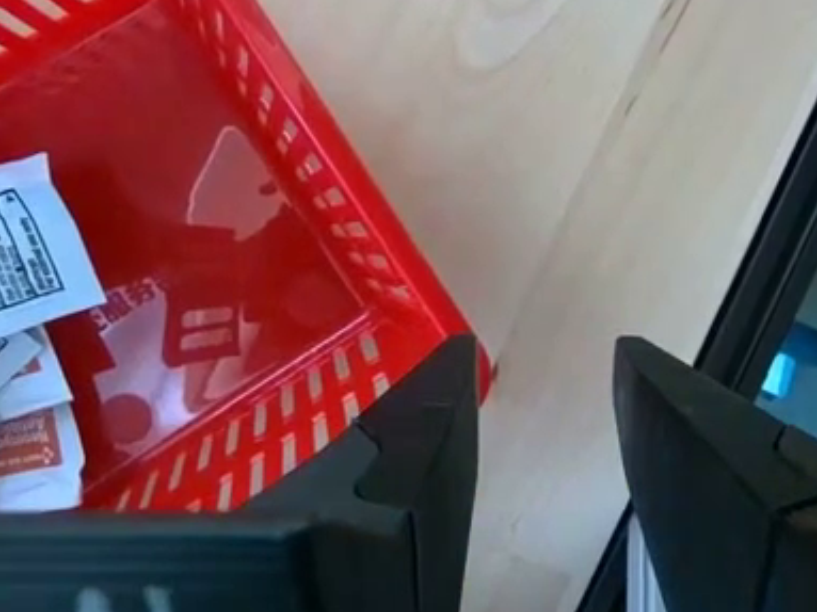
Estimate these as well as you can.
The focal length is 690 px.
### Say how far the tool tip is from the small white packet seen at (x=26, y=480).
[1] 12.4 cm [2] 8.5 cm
1

